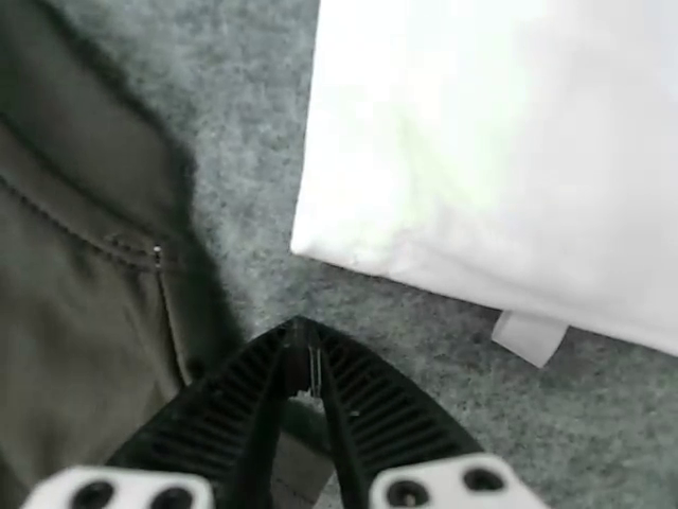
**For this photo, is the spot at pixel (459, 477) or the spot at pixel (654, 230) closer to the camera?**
The spot at pixel (459, 477).

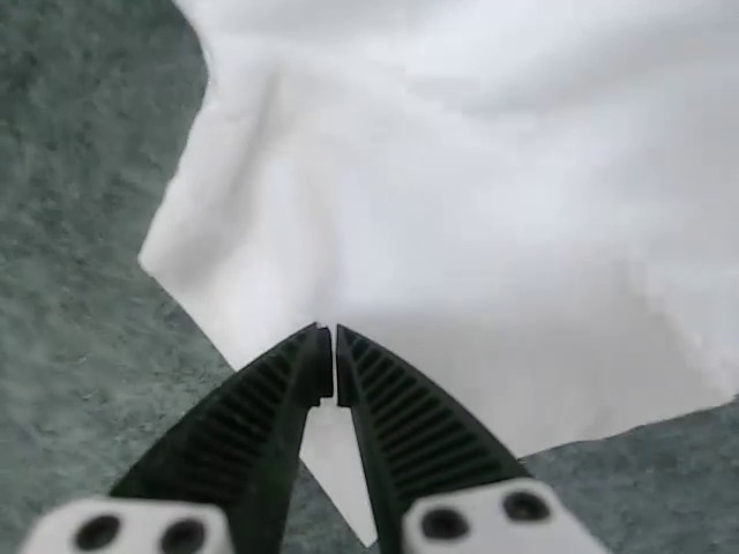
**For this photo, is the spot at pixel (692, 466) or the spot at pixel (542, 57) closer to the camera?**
The spot at pixel (542, 57).

